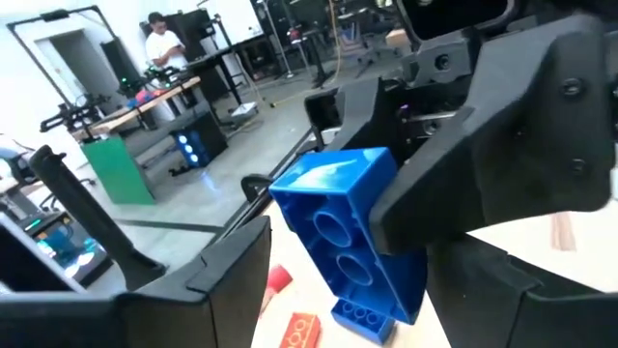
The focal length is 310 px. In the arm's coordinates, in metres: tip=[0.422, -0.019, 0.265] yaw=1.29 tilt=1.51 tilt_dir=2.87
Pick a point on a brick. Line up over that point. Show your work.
Brick: pixel (339, 232)
Where the gripper would land: (340, 231)
Gap right in the image ≈ 0.000 m
Gap up in the image ≈ -0.016 m
Image right, in the arm's axes = (cos(yaw), sin(yaw)) = (cos(1.29), sin(1.29)) = (0.277, 0.961)
Image up, in the arm's axes = (-sin(yaw), cos(yaw)) = (-0.961, 0.277)
Move = gap right · image right + gap up · image up = 0.000 · (0.277, 0.961) + (-0.016) · (-0.961, 0.277) = (0.015, -0.004) m
New position = tip + move = (0.422, -0.019) + (0.015, -0.004) = (0.437, -0.023) m
Distance to move = √(0.015² + (-0.004)²) = 0.016 m
Already lined up (within 0.02 m)? 0.016 < 0.02, so yes
